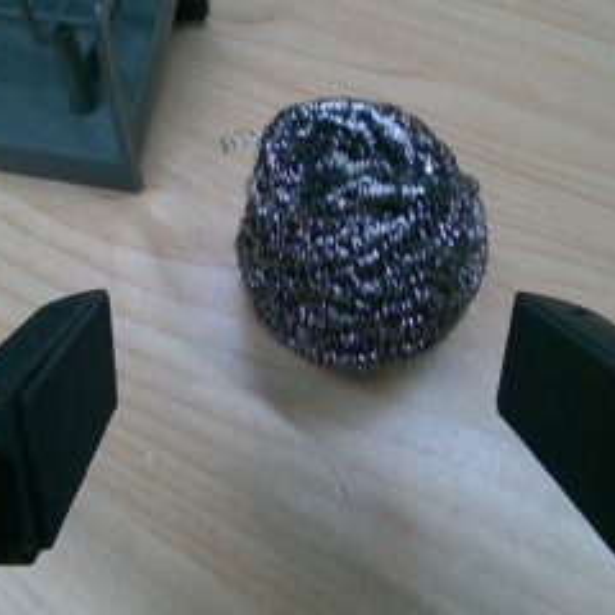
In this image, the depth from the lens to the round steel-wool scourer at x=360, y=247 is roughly 11.4 centimetres.
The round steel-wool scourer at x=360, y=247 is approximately 5.6 centimetres in width.
